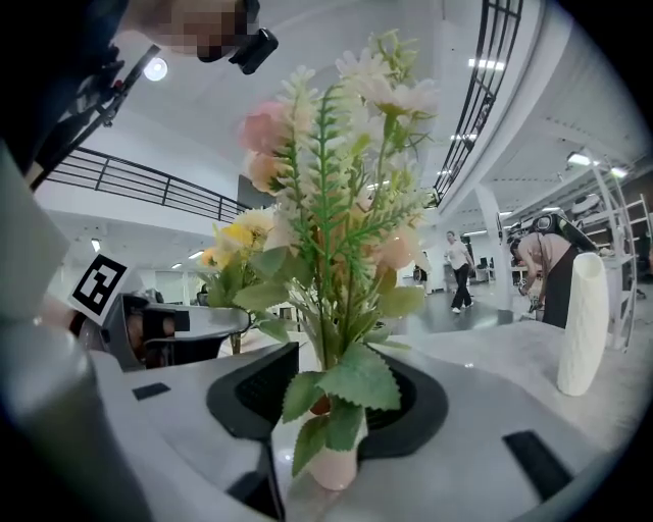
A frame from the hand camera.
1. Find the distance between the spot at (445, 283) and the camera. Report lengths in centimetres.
420.7 cm
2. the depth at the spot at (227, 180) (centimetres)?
364.0 cm
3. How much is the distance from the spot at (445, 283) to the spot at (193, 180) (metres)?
7.606 m
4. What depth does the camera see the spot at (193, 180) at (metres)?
2.750 m
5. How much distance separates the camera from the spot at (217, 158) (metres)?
3.298 m
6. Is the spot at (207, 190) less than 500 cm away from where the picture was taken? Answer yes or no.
yes
